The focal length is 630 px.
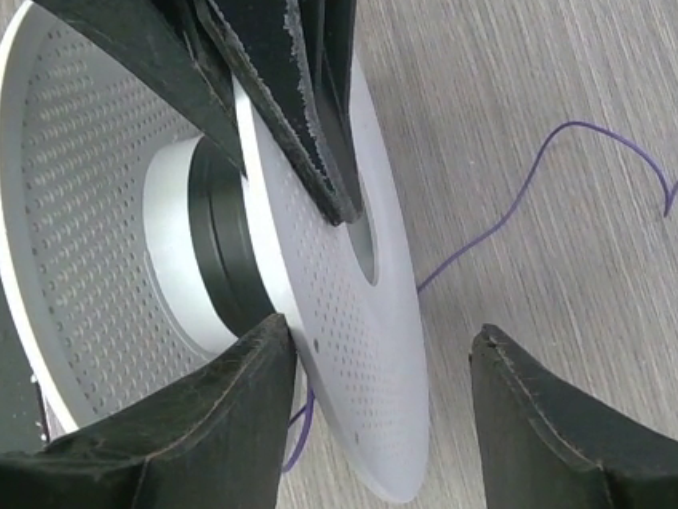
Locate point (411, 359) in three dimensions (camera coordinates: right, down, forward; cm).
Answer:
(2.9, 4.2, 25.0)

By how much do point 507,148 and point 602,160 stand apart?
5.2 cm

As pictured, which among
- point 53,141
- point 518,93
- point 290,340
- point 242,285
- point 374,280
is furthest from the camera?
point 518,93

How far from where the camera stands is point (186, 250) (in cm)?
19.9

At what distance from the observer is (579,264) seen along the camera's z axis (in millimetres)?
327

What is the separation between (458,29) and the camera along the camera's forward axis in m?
0.347

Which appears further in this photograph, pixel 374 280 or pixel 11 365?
pixel 11 365

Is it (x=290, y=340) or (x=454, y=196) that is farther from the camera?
(x=454, y=196)

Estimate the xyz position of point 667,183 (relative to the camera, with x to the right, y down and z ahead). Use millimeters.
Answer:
(180, -39, 329)

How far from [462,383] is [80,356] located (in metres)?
0.214

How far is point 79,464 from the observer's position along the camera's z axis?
2.49 inches

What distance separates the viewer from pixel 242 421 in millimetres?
100

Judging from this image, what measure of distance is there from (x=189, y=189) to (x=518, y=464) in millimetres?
141

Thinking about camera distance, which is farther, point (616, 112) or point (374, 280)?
point (616, 112)

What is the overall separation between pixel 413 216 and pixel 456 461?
0.131 m

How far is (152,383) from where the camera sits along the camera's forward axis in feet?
0.607

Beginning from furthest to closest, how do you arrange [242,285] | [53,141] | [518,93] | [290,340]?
1. [518,93]
2. [242,285]
3. [53,141]
4. [290,340]

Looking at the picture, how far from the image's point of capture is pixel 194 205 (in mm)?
199

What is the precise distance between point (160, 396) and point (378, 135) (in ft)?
0.686

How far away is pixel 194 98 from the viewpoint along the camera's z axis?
0.438ft

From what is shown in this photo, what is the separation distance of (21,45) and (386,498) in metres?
0.153

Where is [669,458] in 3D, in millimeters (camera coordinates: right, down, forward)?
(37, 23, 66)

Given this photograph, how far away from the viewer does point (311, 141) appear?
0.142 m
